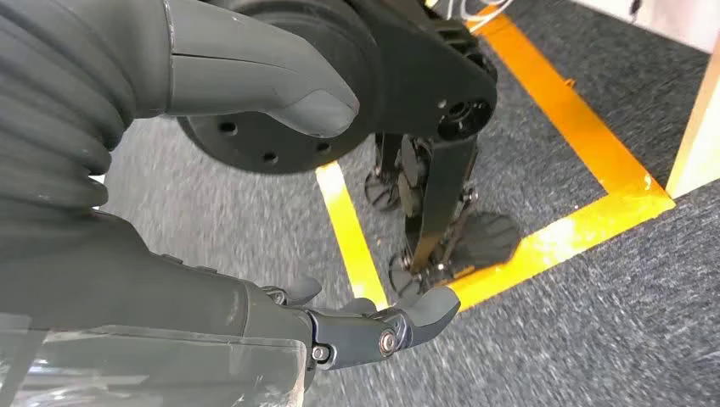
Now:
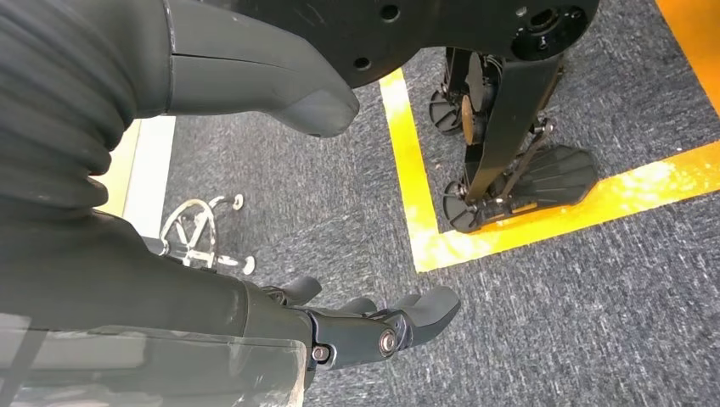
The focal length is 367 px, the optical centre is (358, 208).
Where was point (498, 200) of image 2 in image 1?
[440, 267]
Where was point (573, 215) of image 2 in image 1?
[506, 273]
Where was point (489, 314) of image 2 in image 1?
[449, 381]
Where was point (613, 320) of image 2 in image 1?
[560, 366]
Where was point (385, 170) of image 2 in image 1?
[328, 251]
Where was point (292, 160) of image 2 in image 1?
[231, 251]
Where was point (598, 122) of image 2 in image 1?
[510, 190]
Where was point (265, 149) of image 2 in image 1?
[201, 242]
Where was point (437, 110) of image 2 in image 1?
[372, 191]
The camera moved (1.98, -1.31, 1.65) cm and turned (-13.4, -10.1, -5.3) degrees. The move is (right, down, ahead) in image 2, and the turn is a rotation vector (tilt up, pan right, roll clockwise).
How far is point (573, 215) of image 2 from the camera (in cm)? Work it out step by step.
Same point in image 1: (506, 273)
Lens distortion: small
Without the rotation = (506, 273) rotated by (13.4, 10.1, 5.3) degrees = (581, 206)
Parallax in y = 206 - 215 = -9 px, too small to triangulate
Estimated depth: about 53.5 cm
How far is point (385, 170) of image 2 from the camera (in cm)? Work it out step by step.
Same point in image 1: (328, 251)
Lens distortion: small
Without the rotation = (328, 251) rotated by (13.4, 10.1, 5.3) degrees = (393, 165)
Parallax in x = 393 - 385 = 8 px, too small to triangulate
Estimated depth: about 78.2 cm
